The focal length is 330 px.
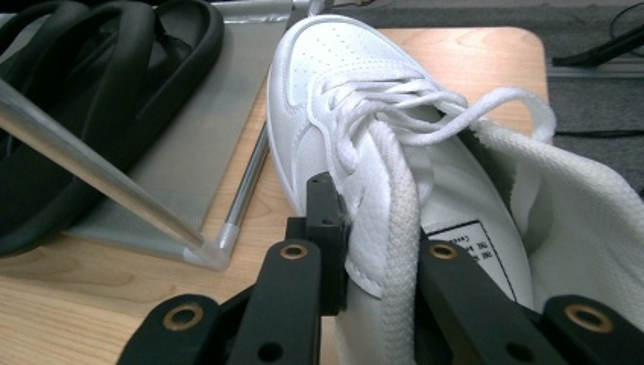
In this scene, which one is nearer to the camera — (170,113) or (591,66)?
(170,113)

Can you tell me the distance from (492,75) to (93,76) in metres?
0.33

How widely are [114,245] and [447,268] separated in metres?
0.24

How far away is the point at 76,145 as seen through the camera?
105mm

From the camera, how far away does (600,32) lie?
3.637 feet

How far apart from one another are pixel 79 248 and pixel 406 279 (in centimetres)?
25.5

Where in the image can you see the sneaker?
(334, 99)

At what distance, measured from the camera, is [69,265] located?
231mm

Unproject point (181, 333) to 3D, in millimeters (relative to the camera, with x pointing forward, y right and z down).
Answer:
(55, -23, 25)

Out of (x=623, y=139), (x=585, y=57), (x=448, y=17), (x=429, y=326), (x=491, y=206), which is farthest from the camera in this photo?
(x=448, y=17)

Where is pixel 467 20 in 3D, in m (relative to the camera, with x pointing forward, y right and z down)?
(1.262, 0.561, -0.621)

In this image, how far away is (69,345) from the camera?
7.94 inches

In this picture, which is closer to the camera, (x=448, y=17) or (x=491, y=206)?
(x=491, y=206)

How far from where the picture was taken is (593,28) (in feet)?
3.69

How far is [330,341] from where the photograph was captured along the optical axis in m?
0.17

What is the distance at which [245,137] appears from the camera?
255mm

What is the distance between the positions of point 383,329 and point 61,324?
23.4 centimetres

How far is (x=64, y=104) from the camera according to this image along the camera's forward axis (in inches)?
10.64
